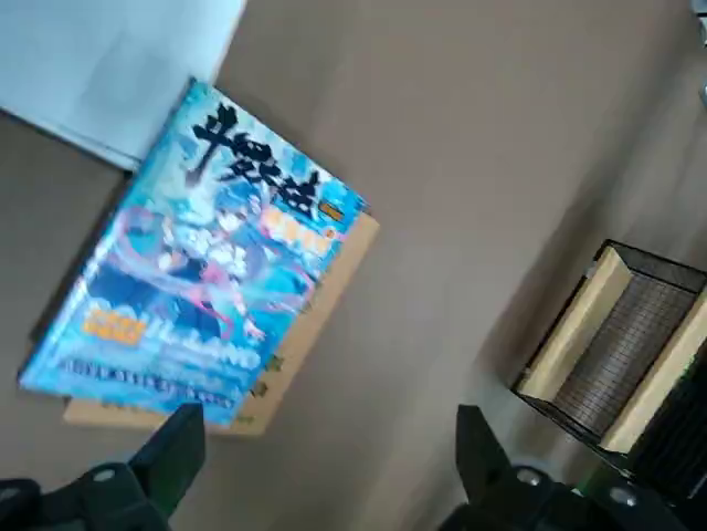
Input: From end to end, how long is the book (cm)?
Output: Around 21.5 cm
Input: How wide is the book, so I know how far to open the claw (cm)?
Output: Around 15.1 cm
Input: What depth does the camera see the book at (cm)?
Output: Around 28.8 cm
